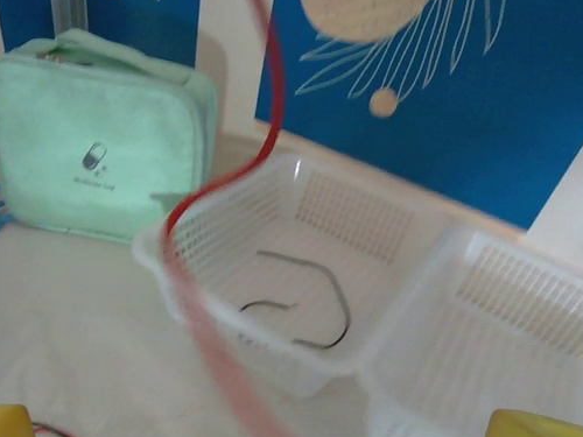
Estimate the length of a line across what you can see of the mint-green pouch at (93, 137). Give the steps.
True size ~ 23.8 cm
Edges: (78, 231), (109, 42)
Apparent size = sqrt((109 - 78)**2 + (231 - 42)**2) = 192 px
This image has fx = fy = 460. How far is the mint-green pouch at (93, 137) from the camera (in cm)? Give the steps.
Distance = focal length * true size / apparent size = 460 * 23.8 / 192 = 57.0 cm
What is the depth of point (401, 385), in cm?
49.5
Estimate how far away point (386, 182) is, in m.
0.641
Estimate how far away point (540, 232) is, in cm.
55.6
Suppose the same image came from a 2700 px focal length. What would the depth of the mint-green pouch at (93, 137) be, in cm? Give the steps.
Distance = focal length * true size / apparent size = 2700 * 23.8 / 192 = 334.7 cm
